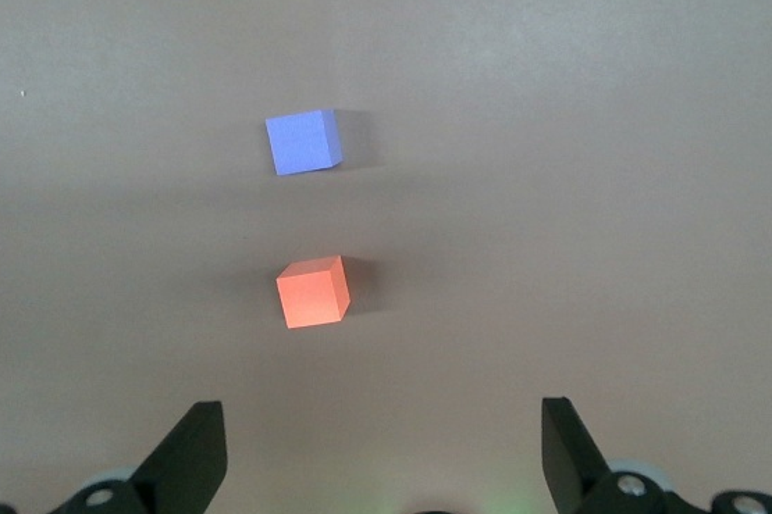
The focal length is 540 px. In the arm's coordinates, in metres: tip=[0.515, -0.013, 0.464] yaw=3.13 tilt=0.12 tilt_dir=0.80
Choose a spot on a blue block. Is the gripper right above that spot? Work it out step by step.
Blue block: at (306, 143)
Where the gripper would land: (437, 183)
Gap right in the picture ≈ -0.133 m
Gap up in the picture ≈ 0.050 m
Picture right, in the arm's axes = (cos(yaw), sin(yaw)) = (cos(3.13), sin(3.13)) = (-1.000, 0.012)
Picture up, in the arm's axes = (-sin(yaw), cos(yaw)) = (-0.012, -1.000)
Move = gap right × picture right + gap up × picture up = -0.133 × (-1.000, 0.012) + 0.050 × (-0.012, -1.000) = (0.132, -0.052) m
Target = tip + move = (0.515, -0.013) + (0.132, -0.052) = (0.647, -0.065) m
Distance to move = √(0.132² + (-0.052)²) = 0.142 m
Lined up (within 0.02 m)? 0.142 ≥ 0.02, so no
